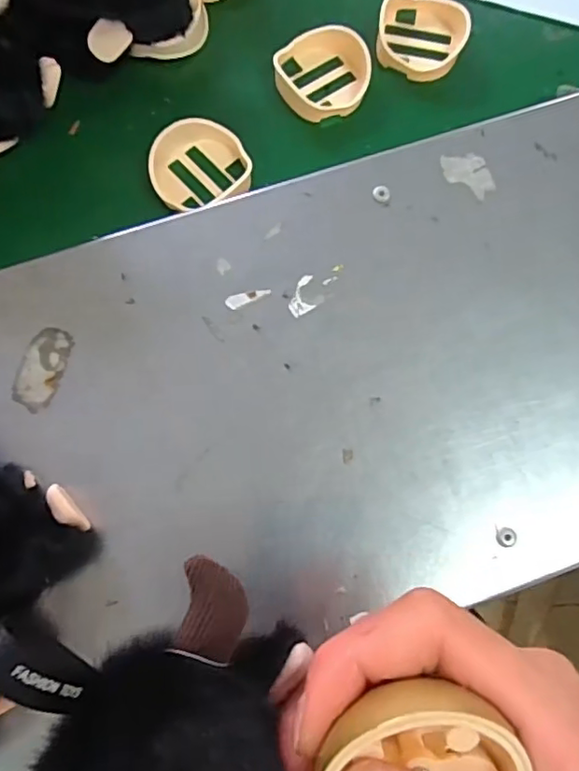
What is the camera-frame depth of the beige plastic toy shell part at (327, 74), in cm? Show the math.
Edges: (273, 72), (371, 72)
Physical span parallel to the image plane ≈ 6.0 cm
Span in the image = 371 − 273 = 98 px
Focal length ≈ 580 px
Distance = focal length × physical span / span in the image = 580 × 6.0 / 98 = 35.5 cm
